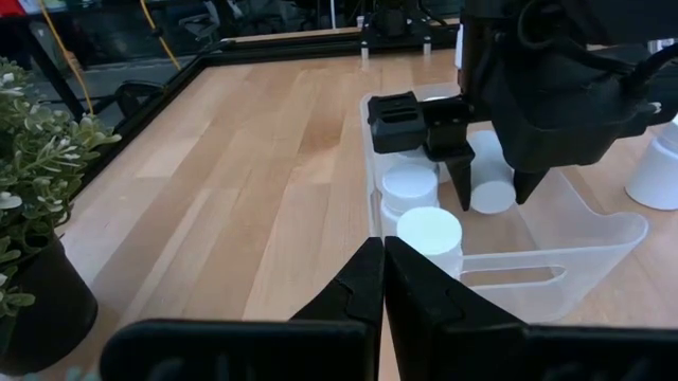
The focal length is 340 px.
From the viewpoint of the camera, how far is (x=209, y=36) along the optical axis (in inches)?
111.83

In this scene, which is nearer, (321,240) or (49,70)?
(321,240)

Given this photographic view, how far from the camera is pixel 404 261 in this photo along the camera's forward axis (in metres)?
0.084

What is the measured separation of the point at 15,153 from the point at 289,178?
22.5 centimetres

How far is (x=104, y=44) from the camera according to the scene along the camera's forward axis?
10.196 feet

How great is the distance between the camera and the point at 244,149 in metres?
0.416

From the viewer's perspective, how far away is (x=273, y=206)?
0.332 metres

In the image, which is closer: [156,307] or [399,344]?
[399,344]

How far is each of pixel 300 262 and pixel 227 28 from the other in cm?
237.5

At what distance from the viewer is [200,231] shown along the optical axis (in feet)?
1.038

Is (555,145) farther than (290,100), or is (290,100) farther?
(290,100)

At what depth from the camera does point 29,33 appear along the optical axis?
7.796 ft

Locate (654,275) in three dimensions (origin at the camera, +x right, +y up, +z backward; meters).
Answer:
(0.217, -0.057, -0.236)

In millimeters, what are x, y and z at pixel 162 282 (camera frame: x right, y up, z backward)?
(-145, -71, -275)

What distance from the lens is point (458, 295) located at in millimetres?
66

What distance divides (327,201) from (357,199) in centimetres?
2.8

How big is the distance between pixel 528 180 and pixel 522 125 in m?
0.101
